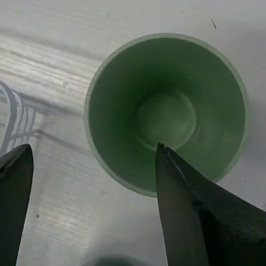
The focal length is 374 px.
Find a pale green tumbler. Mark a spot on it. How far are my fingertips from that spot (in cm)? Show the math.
Where the fingertips would meet: pixel (92, 154), depth ≈ 14.9 cm
Pale green tumbler: pixel (166, 113), depth ≈ 32.1 cm
Forward = object depth - fingertip depth = 32.1 - 14.9 = 17.2 cm
Right of the fingertips ≈ 5.8 cm
Down from the fingertips ≈ -1.4 cm
Distance = sqrt(forward^2 + right^2 + down^2) = sqrt(17.2^2 + 5.8^2 + (-1.4)^2) = 18.2 cm
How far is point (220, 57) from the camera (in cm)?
19.3
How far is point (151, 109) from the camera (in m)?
0.324
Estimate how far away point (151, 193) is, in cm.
19.8
